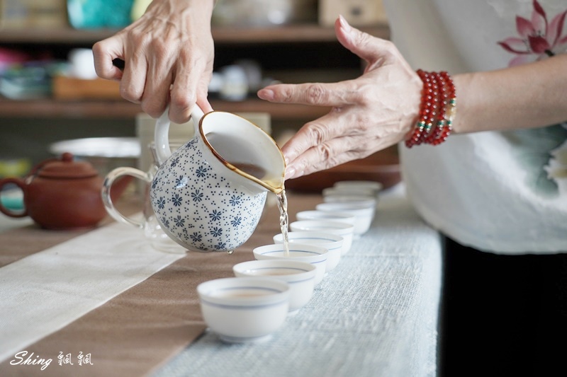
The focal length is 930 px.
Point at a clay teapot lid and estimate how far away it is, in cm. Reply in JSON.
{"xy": [66, 168], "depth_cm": 90.7}
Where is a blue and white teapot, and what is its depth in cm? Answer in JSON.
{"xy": [215, 180], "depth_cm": 69.3}
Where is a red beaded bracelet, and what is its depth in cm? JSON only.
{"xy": [434, 109], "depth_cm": 81.2}
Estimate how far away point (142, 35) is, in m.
0.793
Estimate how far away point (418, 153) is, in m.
0.999
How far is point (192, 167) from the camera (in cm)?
69.9
